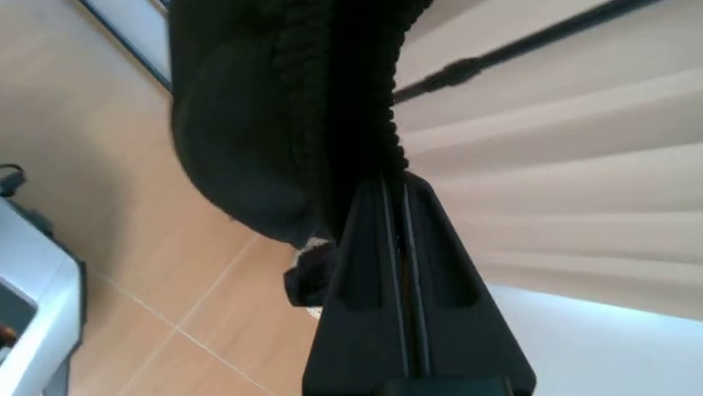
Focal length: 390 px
**camera to the surface at (628, 124) distance pls
Answer in a sentence.**
The z-distance from the camera to the surface at (628, 124) is 0.732 m.

**Say the depth of the surface at (633, 339). Answer in a sentence.**
The surface at (633, 339) appears at a camera distance of 1.068 m.

**In this picture, how far from the camera is the surface at (73, 56)? Answer in a sentence.**
The photo places the surface at (73, 56) at a depth of 0.999 m.

**If I'm looking through this camera, how far away is the surface at (54, 120)? Answer in a sentence.**
The estimated depth of the surface at (54, 120) from the camera is 0.978 m.

**Tell me the distance between the camera and the surface at (482, 89). Answer in a sentence.**
The surface at (482, 89) lies at roughly 0.897 m from the camera.

**camera to the surface at (77, 146) distance pls
Answer in a sentence.**
The z-distance from the camera to the surface at (77, 146) is 1.000 m.

